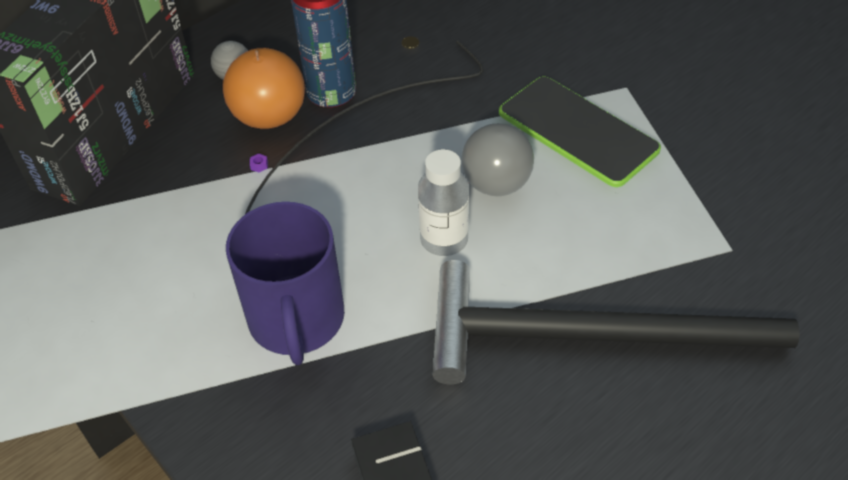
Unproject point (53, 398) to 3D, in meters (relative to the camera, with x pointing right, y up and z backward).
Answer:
(-0.307, -0.131, -0.785)

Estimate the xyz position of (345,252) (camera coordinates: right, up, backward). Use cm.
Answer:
(-7.2, -1.2, -87.5)

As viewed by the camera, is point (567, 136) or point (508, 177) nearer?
point (508, 177)

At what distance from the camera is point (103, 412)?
0.775 meters

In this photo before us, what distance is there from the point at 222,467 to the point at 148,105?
41.5 centimetres

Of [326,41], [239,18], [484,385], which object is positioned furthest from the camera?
[239,18]

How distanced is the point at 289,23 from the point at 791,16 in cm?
57.4

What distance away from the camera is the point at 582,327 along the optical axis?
31.04 inches

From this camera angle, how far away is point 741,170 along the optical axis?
928mm

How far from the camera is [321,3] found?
0.899 m

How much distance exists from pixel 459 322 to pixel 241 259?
7.46 inches

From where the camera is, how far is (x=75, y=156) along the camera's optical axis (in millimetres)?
893

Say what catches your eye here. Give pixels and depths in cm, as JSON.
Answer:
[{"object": "ball", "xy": [497, 159], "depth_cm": 86.2}, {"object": "bottle", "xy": [443, 204], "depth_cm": 81.5}]

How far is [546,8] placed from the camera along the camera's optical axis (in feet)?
3.607

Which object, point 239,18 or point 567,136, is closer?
point 567,136

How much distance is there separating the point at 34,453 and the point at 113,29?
3.581 feet

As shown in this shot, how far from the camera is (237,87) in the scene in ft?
3.058

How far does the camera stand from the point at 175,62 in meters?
1.001
